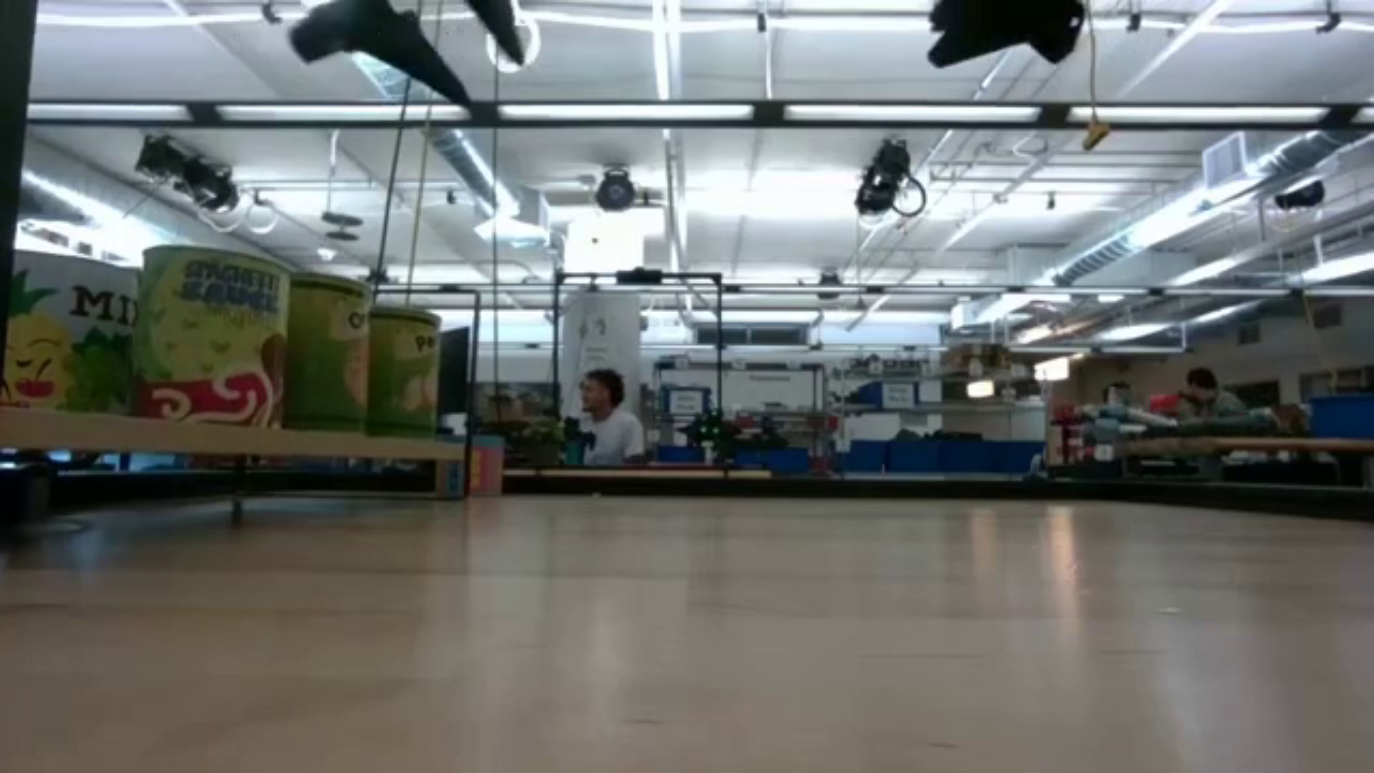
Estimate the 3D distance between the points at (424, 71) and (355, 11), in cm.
4.9
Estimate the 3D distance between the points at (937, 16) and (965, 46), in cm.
4.0
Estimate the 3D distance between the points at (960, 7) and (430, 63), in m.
0.324
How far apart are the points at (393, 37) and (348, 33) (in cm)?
2.9
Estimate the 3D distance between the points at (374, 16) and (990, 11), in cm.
37.1
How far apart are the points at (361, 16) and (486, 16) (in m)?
0.080
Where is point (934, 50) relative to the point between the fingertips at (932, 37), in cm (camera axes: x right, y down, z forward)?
0.6, 0.0, 1.5
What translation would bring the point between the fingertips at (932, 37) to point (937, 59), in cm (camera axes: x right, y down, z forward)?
0.7, 0.5, 1.4
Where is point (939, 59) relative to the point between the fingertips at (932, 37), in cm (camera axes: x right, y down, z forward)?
0.8, 0.5, 1.4
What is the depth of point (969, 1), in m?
0.356
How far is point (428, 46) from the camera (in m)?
0.465
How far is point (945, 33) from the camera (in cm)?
39.8
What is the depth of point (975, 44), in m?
0.393
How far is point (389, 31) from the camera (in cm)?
44.0
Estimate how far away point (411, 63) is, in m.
0.448
